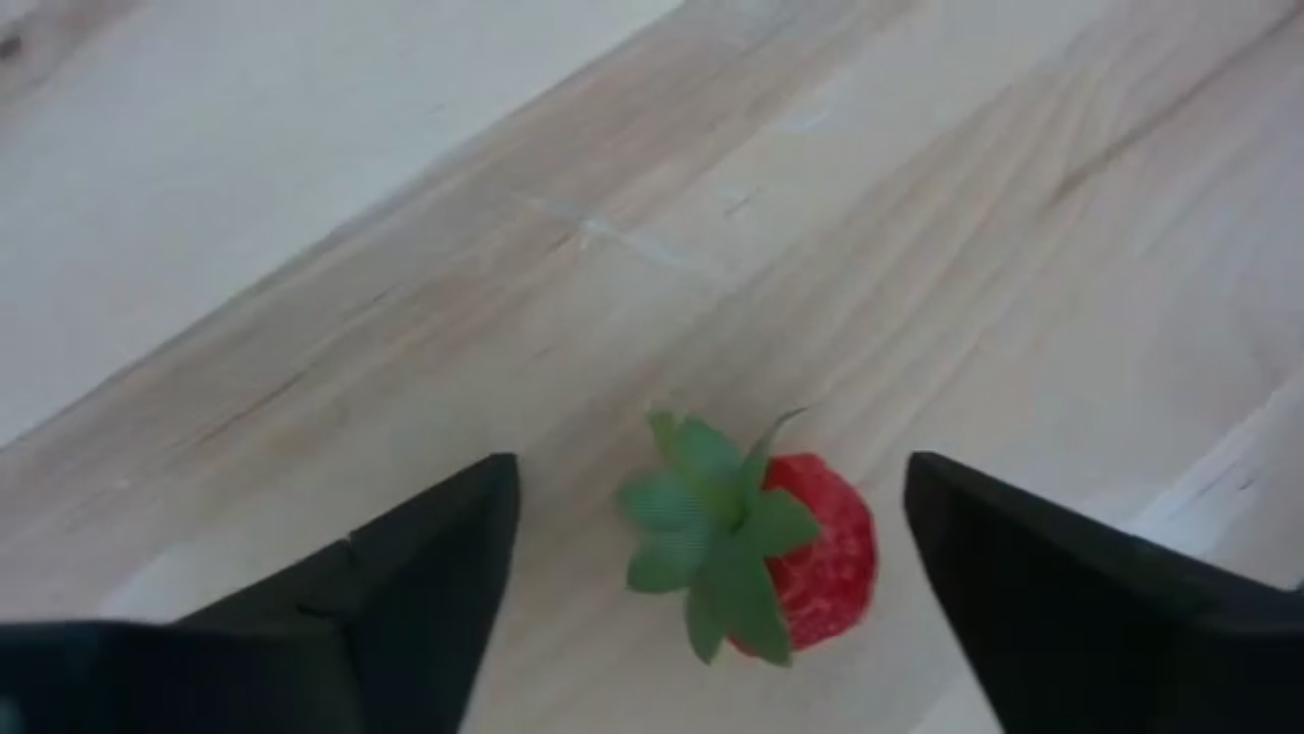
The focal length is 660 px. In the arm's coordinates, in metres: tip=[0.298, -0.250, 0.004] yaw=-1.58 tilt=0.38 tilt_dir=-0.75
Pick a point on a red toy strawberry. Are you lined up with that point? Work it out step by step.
Red toy strawberry: at (803, 575)
Going straight down, the gripper lands at: (718, 488)
Offset right in the image ≈ 0.009 m
Offset up in the image ≈ -0.011 m
Image right, in the arm's axes = (cos(yaw), sin(yaw)) = (cos(-1.58), sin(-1.58)) = (-0.009, -1.000)
Image up, in the arm's axes = (-sin(yaw), cos(yaw)) = (1.000, -0.009)
Move = offset right × image right + offset up × image up = 0.009 × (-0.009, -1.000) + (-0.011) × (1.000, -0.009) = (-0.011, -0.009) m
New position = tip + move = (0.298, -0.250) + (-0.011, -0.009) = (0.287, -0.259) m
Length of the move = √((-0.011)² + (-0.009)²) = 0.014 m
Lined up (within 0.02 m)? 0.014 < 0.02, so yes
